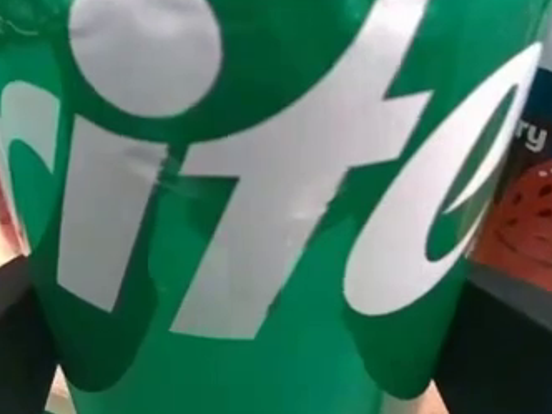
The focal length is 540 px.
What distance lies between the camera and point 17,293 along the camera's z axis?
75mm

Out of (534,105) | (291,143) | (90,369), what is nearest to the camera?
(291,143)

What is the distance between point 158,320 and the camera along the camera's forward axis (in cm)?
6.4

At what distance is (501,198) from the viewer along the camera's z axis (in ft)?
0.399

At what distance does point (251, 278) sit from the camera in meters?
0.060

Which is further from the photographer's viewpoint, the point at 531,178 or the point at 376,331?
the point at 531,178

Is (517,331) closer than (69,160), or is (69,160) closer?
(69,160)

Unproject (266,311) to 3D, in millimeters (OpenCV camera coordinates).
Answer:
(-1, 12, 63)

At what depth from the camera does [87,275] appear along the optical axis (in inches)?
2.49

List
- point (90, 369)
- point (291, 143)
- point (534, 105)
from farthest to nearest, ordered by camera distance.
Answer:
point (534, 105) → point (90, 369) → point (291, 143)

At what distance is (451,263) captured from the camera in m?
0.071

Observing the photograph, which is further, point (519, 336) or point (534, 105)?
point (534, 105)

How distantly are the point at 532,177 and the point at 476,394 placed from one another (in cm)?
4.5

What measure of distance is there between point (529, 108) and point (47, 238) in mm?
90

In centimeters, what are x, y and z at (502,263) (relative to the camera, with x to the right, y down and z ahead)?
(4.9, 1.2, 12.8)

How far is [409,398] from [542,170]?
0.170 feet

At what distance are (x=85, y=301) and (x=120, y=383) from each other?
0.014 meters

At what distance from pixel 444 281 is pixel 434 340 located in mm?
15

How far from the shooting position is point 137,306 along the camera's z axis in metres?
0.063

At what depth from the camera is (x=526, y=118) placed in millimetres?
109

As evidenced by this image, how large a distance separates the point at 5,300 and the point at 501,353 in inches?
2.83

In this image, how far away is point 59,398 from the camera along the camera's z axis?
131 mm

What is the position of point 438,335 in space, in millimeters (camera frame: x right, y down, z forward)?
(23, 18, 84)
